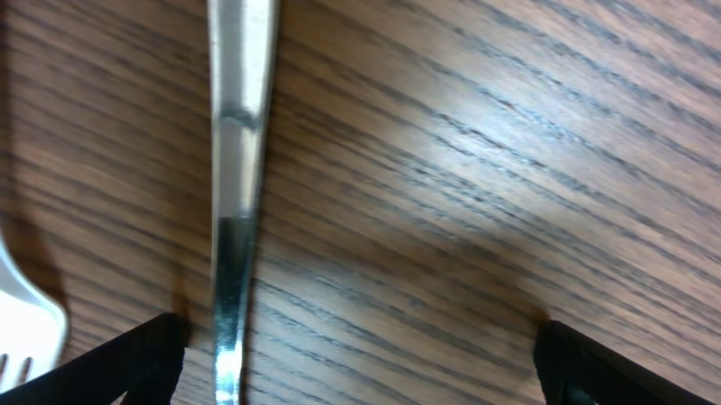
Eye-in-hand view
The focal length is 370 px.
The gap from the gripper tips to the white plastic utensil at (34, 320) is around 8.6 cm.
